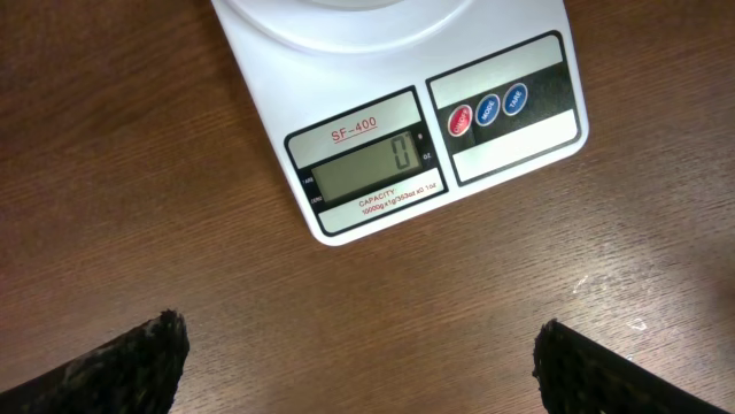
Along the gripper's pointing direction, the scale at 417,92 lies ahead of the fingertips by 11.4 centimeters.
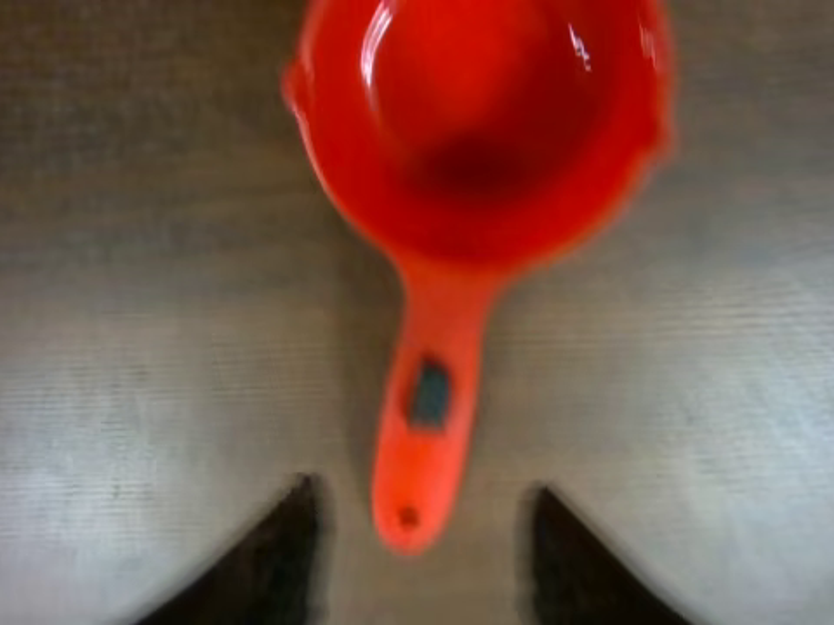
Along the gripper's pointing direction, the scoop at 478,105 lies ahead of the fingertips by 5.2 centimeters.
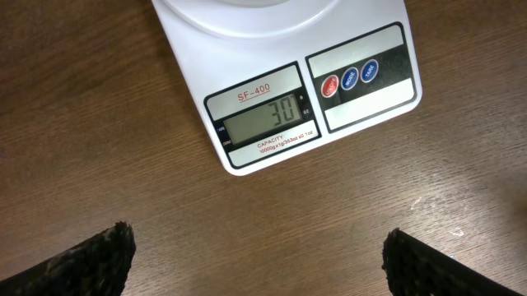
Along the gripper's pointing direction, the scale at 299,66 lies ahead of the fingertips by 11.4 centimeters.
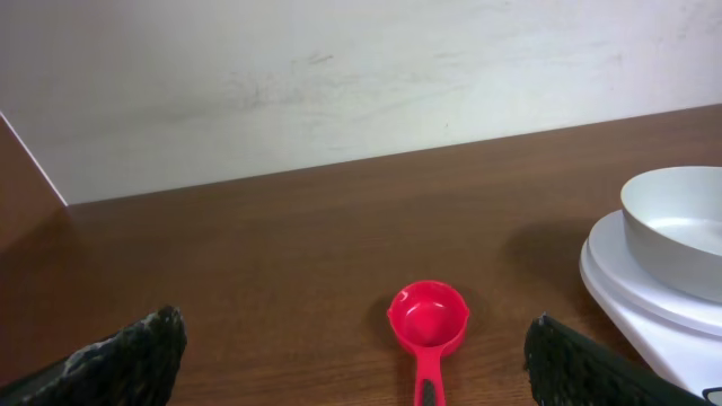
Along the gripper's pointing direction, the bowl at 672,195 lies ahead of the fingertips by 20.1 centimeters.
